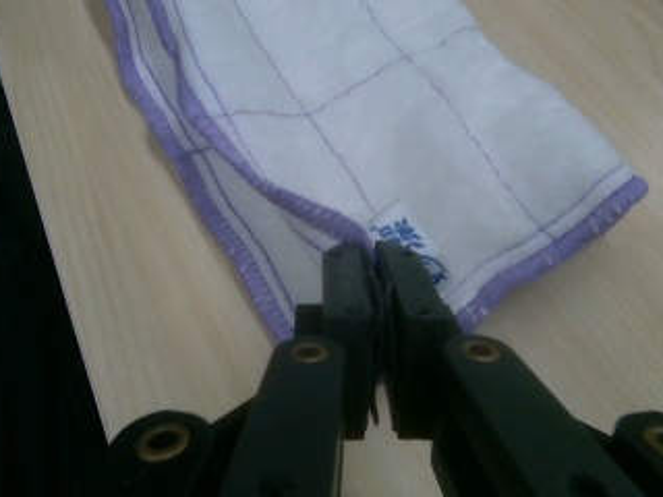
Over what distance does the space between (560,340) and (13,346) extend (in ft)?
0.758

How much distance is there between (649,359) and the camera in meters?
0.136

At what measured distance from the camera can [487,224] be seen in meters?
0.124

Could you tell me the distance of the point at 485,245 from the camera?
4.85 inches

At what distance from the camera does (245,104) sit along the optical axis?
158 millimetres

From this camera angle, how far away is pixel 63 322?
0.219 metres

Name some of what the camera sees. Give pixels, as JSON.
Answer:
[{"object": "small printed label", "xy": [411, 237]}]

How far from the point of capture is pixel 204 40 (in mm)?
165

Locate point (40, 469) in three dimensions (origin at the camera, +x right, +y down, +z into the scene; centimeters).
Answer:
(-12.5, 9.5, 19.0)

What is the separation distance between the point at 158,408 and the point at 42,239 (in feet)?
0.535

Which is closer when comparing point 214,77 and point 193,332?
point 193,332

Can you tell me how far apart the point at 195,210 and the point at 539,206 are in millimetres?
106

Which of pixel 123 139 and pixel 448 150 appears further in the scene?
pixel 123 139

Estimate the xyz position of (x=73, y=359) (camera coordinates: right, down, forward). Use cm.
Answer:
(-12.4, 5.3, 21.3)

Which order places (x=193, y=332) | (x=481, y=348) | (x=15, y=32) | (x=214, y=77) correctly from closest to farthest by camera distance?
1. (x=481, y=348)
2. (x=193, y=332)
3. (x=214, y=77)
4. (x=15, y=32)

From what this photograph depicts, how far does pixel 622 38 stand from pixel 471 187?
135mm

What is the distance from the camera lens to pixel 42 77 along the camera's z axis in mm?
172

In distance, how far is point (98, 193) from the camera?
5.93 inches
